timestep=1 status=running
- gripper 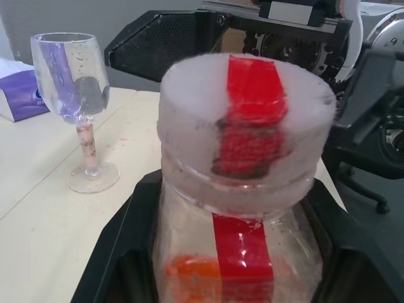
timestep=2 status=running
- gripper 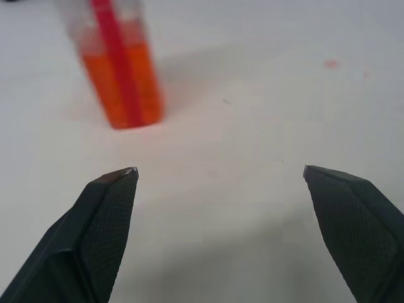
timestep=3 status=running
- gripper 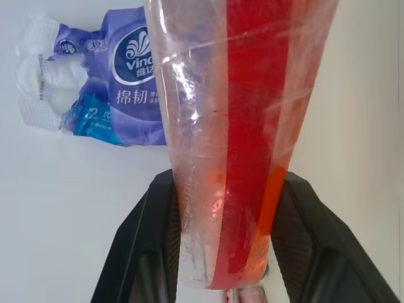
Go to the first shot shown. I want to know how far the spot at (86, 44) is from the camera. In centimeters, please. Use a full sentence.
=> The z-distance from the camera to the spot at (86, 44) is 23.3 centimeters.
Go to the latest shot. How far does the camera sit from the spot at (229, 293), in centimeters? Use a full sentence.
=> The distance between the lens and the spot at (229, 293) is 52.9 centimeters.
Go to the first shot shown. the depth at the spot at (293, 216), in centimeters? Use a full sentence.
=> From where the picture was taken, the spot at (293, 216) is about 6.7 centimeters away.
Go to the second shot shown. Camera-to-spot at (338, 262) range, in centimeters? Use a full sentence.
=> The z-distance from the camera to the spot at (338, 262) is 7.9 centimeters.
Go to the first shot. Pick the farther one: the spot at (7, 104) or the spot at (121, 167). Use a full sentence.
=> Looking at the spot at (7, 104) and the spot at (121, 167), the one further back is the spot at (7, 104).
